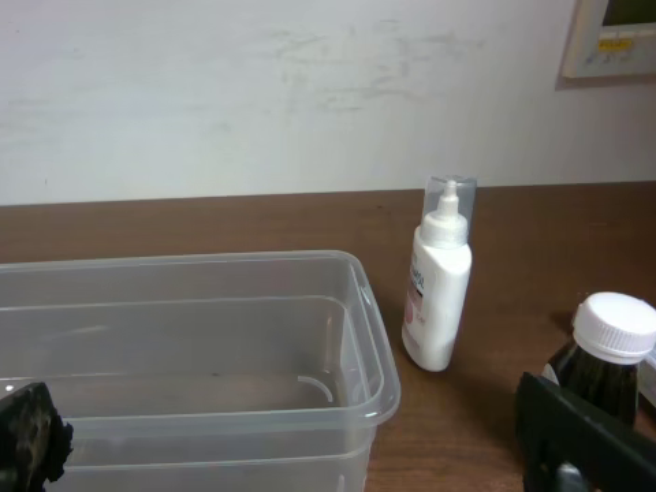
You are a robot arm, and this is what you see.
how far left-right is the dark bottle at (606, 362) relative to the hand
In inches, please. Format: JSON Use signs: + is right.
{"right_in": 6.2}
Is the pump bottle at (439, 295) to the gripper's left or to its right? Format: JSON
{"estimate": "right"}
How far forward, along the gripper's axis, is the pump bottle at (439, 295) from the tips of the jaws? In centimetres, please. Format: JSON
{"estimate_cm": 17.9}
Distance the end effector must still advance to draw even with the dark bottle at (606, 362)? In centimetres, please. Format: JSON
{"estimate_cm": 9.2}
